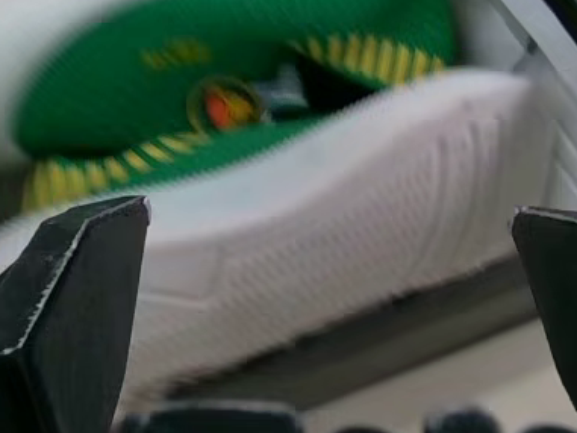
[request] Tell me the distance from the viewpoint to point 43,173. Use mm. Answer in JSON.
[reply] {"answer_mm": 157}
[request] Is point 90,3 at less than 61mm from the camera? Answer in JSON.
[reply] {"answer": false}
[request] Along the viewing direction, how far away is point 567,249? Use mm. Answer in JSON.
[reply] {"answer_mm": 85}
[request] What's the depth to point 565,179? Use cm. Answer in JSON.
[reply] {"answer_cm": 15.2}
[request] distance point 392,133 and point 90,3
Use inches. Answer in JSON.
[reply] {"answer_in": 3.1}
